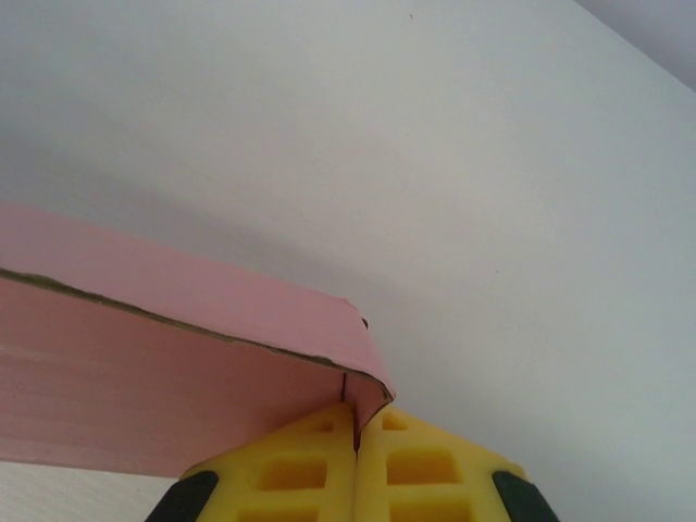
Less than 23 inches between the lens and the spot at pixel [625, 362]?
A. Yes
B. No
A
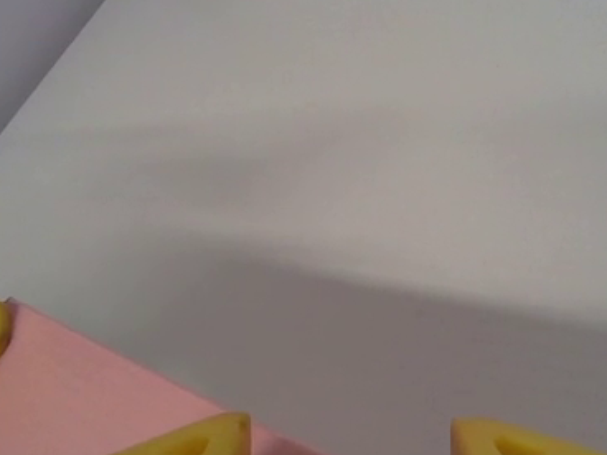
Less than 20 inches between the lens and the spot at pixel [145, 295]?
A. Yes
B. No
A
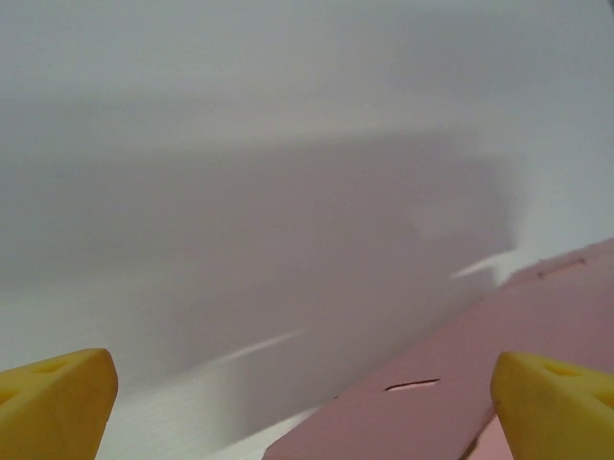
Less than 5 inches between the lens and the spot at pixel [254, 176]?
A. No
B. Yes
A
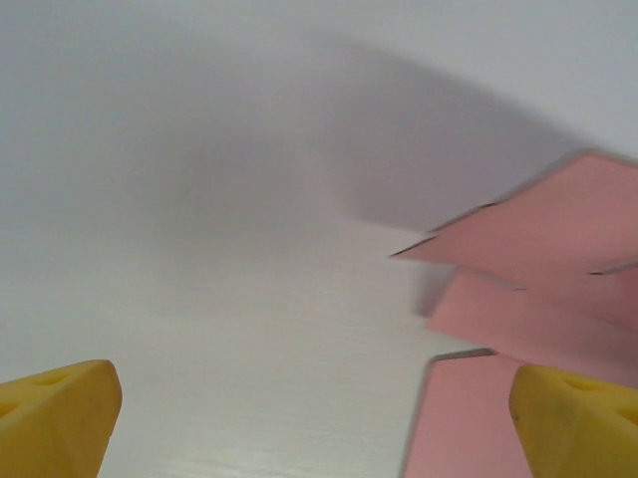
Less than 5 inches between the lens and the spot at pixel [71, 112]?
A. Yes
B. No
B
